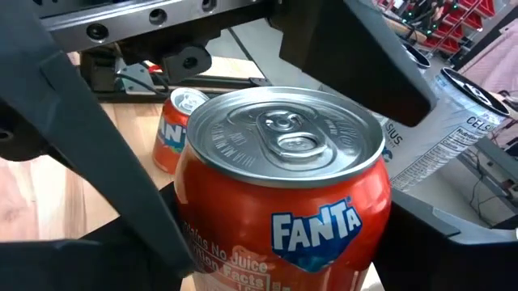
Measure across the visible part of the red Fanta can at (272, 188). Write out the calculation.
Actual size: about 6.2 cm
Edge pixels: (176, 188), (390, 188)
Size in pixels = 390 - 176 = 214 px
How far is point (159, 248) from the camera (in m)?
0.062
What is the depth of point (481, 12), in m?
3.912
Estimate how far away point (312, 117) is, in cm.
8.2
